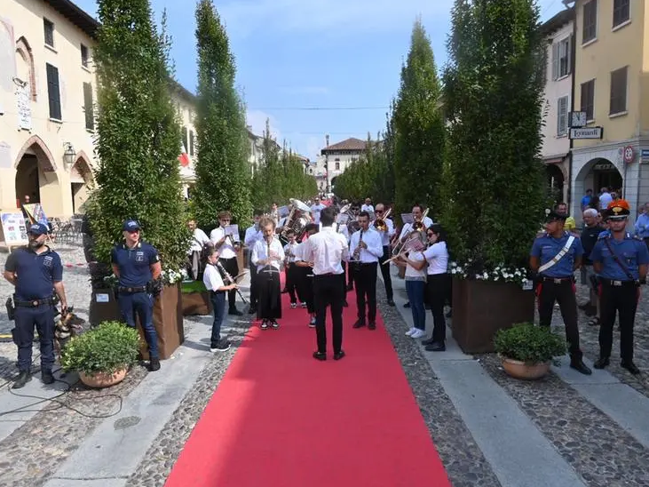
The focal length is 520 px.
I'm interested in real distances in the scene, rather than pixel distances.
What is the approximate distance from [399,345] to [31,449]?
4520mm

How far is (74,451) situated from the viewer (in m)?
4.41

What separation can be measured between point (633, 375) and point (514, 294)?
1.56 metres

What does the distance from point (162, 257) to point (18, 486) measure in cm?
342

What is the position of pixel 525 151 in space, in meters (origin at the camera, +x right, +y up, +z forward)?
(2.55, 1.17, 6.68)

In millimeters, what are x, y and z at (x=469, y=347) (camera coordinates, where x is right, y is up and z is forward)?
(1862, -1332, 6736)

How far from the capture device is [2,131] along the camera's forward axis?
60.0 feet

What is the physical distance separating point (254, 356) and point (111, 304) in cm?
198

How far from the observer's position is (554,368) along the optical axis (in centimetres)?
613

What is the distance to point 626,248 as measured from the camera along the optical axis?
5.84m

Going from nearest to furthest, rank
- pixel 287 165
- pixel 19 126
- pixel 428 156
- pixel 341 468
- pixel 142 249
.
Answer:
pixel 341 468 < pixel 142 249 < pixel 428 156 < pixel 19 126 < pixel 287 165

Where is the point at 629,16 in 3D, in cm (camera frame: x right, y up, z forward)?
(1080, 802, 1866)

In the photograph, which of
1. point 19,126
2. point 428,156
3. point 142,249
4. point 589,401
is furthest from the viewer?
point 19,126

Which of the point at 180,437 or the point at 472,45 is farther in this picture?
the point at 472,45

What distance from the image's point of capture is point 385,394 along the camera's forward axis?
548cm

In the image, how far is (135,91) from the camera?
21.8 feet

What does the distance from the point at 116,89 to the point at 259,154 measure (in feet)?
80.2

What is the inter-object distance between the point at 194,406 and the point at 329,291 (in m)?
2.11

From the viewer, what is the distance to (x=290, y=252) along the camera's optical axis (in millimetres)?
8535

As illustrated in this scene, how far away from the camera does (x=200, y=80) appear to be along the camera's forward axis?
13.2 meters

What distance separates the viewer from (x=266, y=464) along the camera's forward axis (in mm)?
4089

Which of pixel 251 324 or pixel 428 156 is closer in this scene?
pixel 251 324
